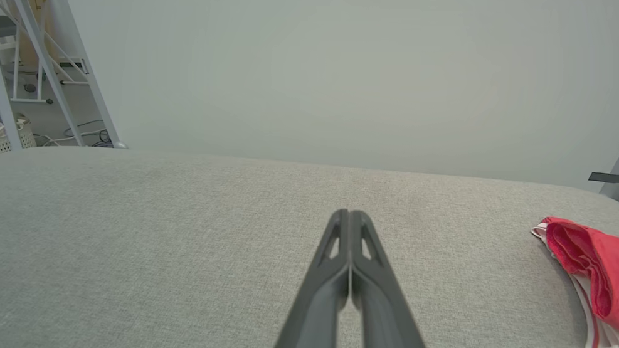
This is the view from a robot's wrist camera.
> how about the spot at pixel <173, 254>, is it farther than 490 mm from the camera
no
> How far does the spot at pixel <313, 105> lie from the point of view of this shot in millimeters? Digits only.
676
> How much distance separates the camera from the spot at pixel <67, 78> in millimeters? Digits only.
2664
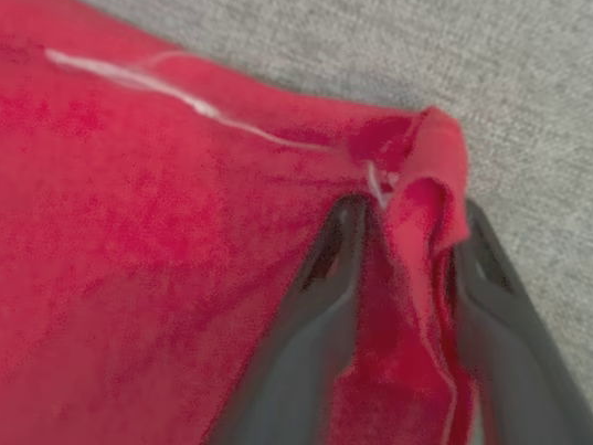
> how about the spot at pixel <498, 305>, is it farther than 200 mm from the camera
no
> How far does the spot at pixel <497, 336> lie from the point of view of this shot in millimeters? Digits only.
67
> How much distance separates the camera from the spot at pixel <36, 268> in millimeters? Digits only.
99
